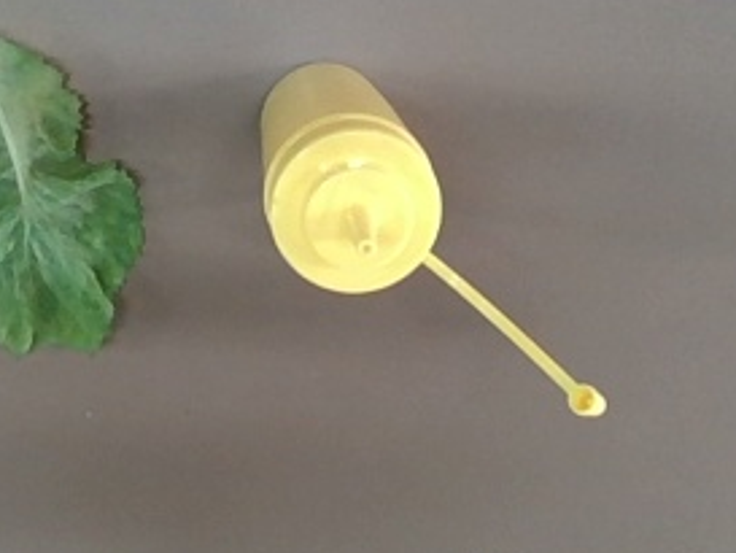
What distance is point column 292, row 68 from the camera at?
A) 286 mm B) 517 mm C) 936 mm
B
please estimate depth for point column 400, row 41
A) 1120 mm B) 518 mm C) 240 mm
B
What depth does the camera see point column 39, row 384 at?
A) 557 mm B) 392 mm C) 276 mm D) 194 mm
A
